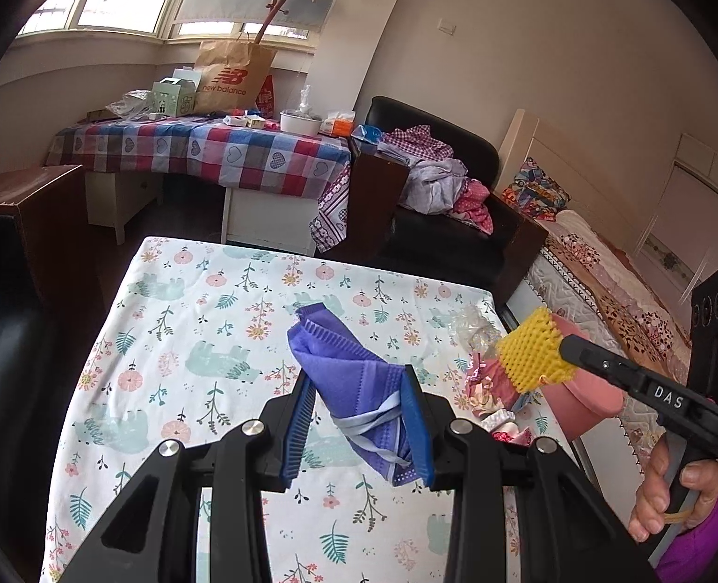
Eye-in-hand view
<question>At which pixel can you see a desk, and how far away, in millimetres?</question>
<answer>[183, 340], 224 mm</answer>
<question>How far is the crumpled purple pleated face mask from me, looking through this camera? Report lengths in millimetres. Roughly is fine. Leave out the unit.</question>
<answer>109</answer>
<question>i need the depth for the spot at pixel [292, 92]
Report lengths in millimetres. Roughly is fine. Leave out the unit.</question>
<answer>1259</answer>
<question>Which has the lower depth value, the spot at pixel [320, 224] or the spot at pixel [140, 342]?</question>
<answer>spot at pixel [140, 342]</answer>
